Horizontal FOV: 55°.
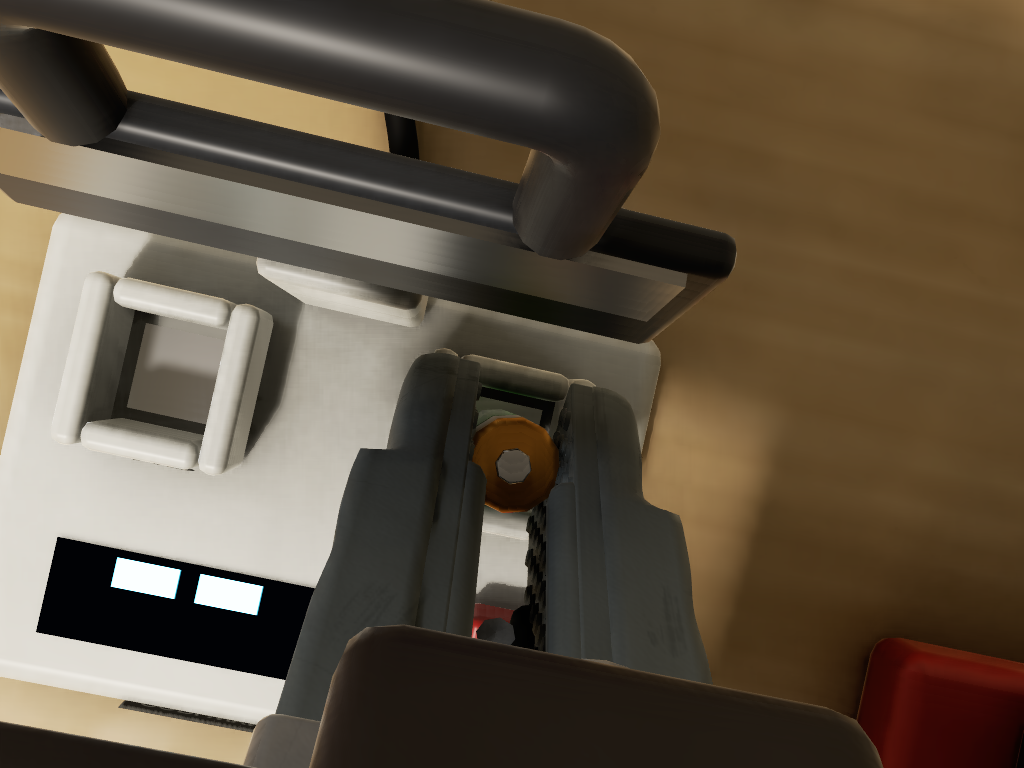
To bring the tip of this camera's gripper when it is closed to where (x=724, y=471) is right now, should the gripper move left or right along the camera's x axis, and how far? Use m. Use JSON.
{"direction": "right", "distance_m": 0.047}

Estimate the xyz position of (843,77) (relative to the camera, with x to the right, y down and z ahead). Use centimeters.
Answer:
(7.2, -6.7, 21.3)

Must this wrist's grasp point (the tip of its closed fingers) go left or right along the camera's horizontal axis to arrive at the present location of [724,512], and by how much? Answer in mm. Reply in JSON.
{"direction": "right", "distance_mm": 47}

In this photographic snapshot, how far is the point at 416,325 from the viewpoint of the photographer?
183mm

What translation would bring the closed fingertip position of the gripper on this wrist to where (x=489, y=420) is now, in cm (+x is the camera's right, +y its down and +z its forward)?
(-0.2, -0.4, -1.2)

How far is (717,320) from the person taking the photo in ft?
0.69

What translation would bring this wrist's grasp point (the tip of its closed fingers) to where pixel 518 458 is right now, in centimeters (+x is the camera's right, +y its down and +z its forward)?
(0.2, 0.1, -2.0)

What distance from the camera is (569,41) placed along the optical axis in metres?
0.07

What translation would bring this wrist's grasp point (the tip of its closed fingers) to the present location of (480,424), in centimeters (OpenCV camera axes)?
(-0.4, -0.3, -0.8)

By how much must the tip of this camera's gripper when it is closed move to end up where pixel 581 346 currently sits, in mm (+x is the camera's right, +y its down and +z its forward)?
(14, -17, 32)

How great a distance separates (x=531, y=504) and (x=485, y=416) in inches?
1.02

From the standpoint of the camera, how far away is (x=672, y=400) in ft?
0.69

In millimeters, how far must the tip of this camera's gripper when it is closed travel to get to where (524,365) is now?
34

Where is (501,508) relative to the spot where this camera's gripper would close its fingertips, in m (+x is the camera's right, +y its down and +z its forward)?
(-0.001, 0.008, -0.019)

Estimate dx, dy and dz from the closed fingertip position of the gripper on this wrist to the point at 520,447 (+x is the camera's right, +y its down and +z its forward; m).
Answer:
(0.002, -0.001, -0.018)

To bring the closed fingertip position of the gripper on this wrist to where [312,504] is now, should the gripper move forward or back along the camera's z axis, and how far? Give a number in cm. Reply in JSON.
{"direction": "forward", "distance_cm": 2.8}

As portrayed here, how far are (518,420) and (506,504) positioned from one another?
0.039 ft

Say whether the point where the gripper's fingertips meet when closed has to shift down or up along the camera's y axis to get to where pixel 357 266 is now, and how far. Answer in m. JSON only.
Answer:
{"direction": "up", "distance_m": 0.025}

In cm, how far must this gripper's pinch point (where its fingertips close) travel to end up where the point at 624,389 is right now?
4.1
